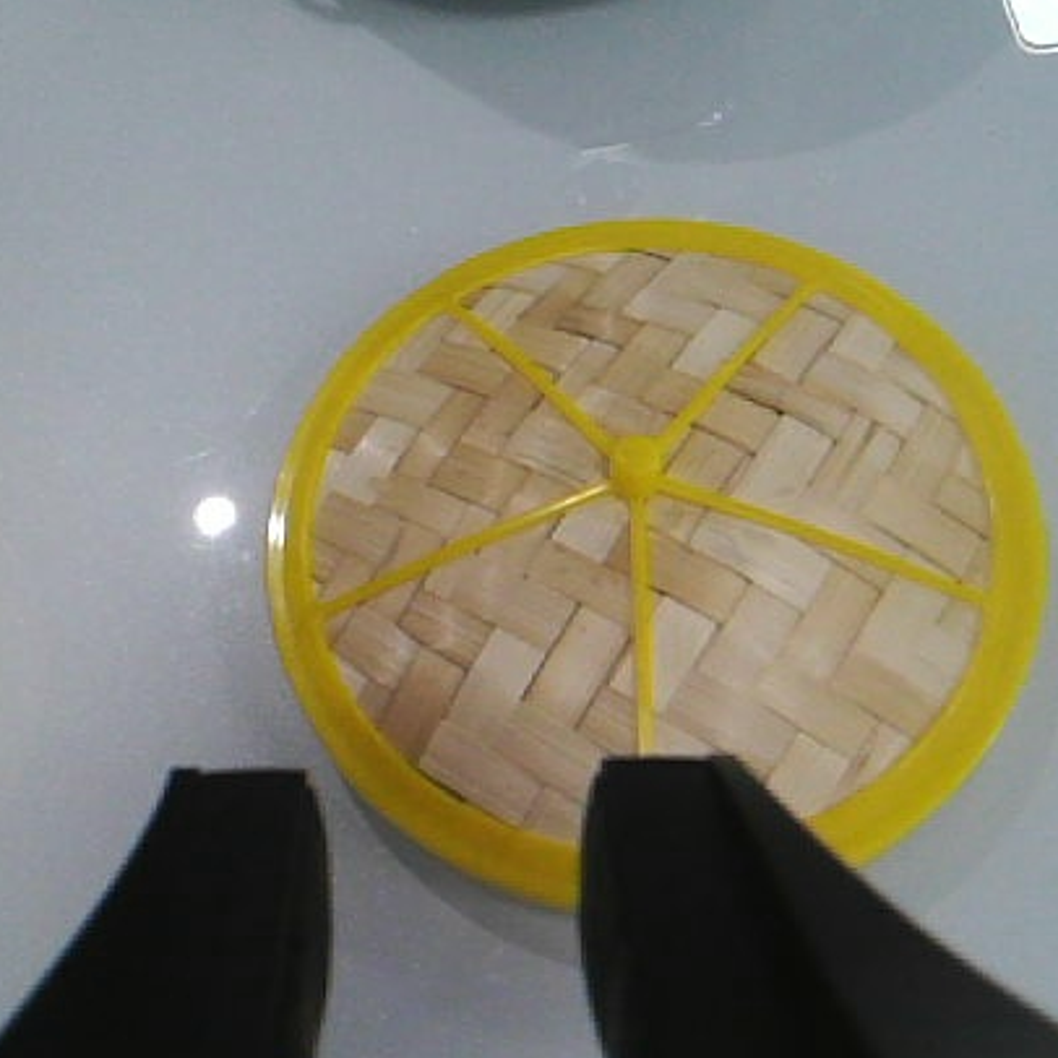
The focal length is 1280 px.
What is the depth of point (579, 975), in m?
0.332
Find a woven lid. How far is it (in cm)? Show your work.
Location: (652, 486)
Edges: (273, 612), (1033, 493)
Apparent size = √((1033 - 273)² + (612 - 493)²) = 769 px
True size ≈ 21.7 cm
Distance from the camera = focal length · true size / apparent size = 1280 · 21.7 / 769 = 36.1 cm
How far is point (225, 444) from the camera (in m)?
0.423
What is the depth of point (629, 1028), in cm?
8.4
